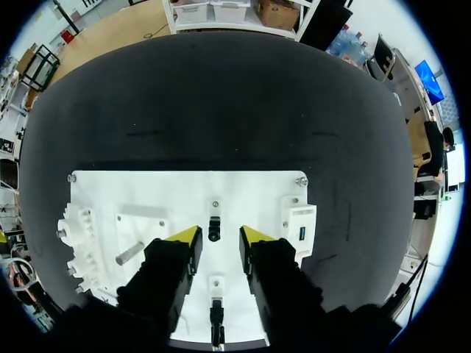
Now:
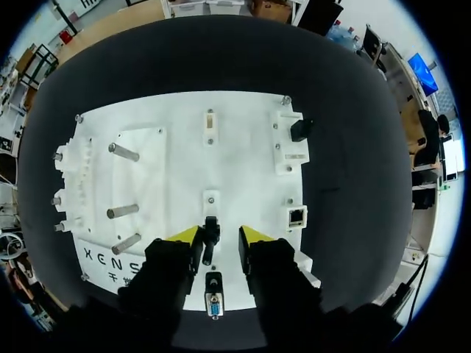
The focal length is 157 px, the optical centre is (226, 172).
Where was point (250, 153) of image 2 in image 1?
hidden
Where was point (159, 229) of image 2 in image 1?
hidden
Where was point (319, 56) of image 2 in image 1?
[341, 95]
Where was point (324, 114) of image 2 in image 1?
[339, 183]
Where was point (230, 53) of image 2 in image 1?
[239, 102]
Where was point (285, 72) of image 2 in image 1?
[305, 130]
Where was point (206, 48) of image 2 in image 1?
[207, 92]
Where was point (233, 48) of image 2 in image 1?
[243, 93]
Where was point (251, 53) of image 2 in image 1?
[265, 101]
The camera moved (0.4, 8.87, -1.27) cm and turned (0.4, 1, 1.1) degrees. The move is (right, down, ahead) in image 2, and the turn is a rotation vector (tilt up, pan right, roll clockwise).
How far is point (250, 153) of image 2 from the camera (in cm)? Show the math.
Match in image 1: hidden, so can't triangulate
Estimated depth: about 14.7 cm
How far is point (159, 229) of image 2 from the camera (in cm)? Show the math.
Match in image 1: hidden, so can't triangulate
Estimated depth: about 13.0 cm
